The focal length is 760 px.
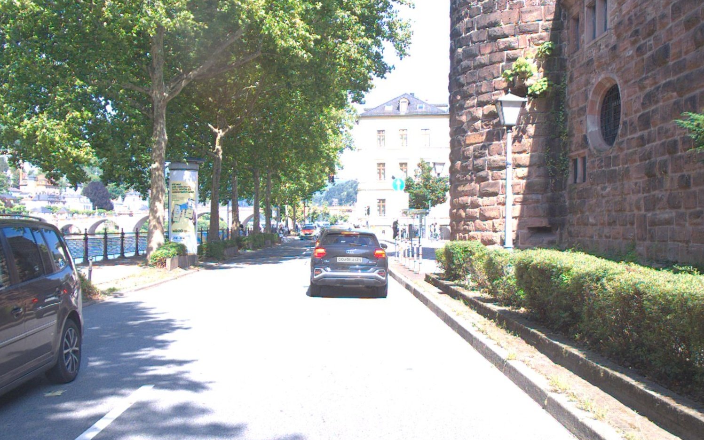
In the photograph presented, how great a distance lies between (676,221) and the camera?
58.3 feet

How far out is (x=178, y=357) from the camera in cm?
908

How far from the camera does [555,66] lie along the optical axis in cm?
2566

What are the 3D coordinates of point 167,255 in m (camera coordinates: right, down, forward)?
(-6.38, 1.19, 26.26)

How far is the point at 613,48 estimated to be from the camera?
21512 mm

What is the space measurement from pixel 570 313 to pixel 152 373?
469 centimetres

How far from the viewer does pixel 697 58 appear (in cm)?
1654

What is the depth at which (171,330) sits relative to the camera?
11755 millimetres

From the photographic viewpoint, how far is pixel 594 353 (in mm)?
7442

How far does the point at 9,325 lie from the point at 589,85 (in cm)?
2064

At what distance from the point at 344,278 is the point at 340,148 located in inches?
1776

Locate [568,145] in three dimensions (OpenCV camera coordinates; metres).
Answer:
(7.27, -2.40, 25.49)

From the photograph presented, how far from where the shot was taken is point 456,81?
28349mm

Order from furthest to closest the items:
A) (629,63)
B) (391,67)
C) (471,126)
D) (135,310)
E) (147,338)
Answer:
1. (391,67)
2. (471,126)
3. (629,63)
4. (135,310)
5. (147,338)

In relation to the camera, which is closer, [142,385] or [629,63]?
[142,385]

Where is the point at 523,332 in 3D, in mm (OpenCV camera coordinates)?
(2191, 1369, 9682)

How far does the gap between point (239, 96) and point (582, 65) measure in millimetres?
22549

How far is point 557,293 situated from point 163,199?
21560 millimetres

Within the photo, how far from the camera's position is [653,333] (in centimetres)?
618

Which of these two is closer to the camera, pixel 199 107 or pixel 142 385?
pixel 142 385

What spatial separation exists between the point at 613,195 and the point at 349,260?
908 centimetres

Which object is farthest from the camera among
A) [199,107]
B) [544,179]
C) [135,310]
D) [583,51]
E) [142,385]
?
[199,107]

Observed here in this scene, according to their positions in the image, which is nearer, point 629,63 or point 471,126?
point 629,63
